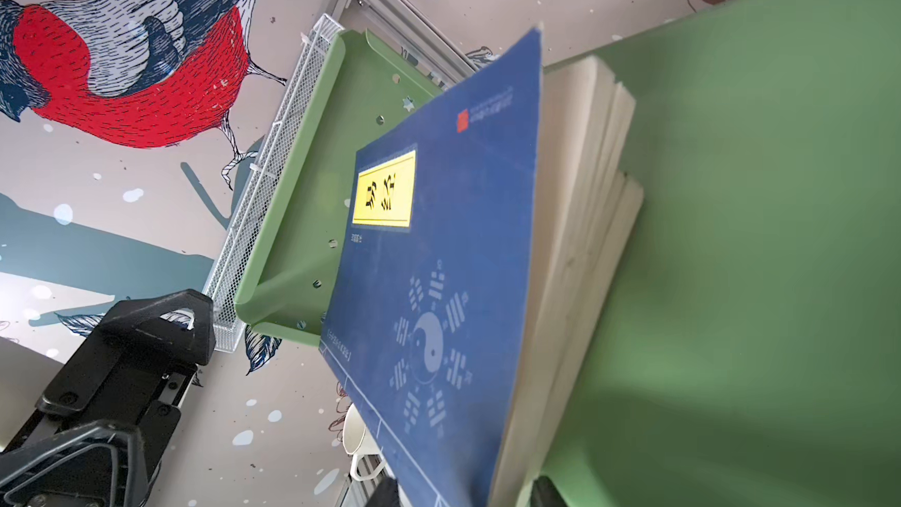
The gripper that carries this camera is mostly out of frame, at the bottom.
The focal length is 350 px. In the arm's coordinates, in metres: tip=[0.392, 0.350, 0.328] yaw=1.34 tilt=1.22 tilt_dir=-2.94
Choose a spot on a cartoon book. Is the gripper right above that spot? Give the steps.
Cartoon book: pixel (494, 201)
Spot straight below the gripper: (483, 494)
Offset right in the picture ≈ 0.031 m
Offset up in the picture ≈ 0.069 m
Picture right, in the arm's axes = (cos(yaw), sin(yaw)) = (cos(1.34), sin(1.34)) = (0.229, 0.973)
Picture up, in the arm's axes = (-sin(yaw), cos(yaw)) = (-0.973, 0.229)
Move = offset right · picture right + offset up · picture up = 0.031 · (0.229, 0.973) + 0.069 · (-0.973, 0.229) = (-0.060, 0.046) m
Target = tip + move = (0.392, 0.350) + (-0.060, 0.046) = (0.332, 0.396) m
Distance to move = √((-0.060)² + 0.046²) = 0.076 m
Lined up (within 0.02 m)? 0.076 ≥ 0.02, so no
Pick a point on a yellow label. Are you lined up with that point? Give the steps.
Yellow label: pixel (384, 186)
Spot straight below the gripper: (483, 494)
Offset right in the picture ≈ -0.043 m
Offset up in the picture ≈ 0.136 m
Picture right, in the arm's axes = (cos(yaw), sin(yaw)) = (cos(1.34), sin(1.34)) = (0.229, 0.973)
Picture up, in the arm's axes = (-sin(yaw), cos(yaw)) = (-0.973, 0.229)
Move = offset right · picture right + offset up · picture up = -0.043 · (0.229, 0.973) + 0.136 · (-0.973, 0.229) = (-0.142, -0.011) m
Target = tip + move = (0.392, 0.350) + (-0.142, -0.011) = (0.250, 0.339) m
Distance to move = √((-0.142)² + (-0.011)²) = 0.142 m
Lined up (within 0.02 m)? 0.142 ≥ 0.02, so no
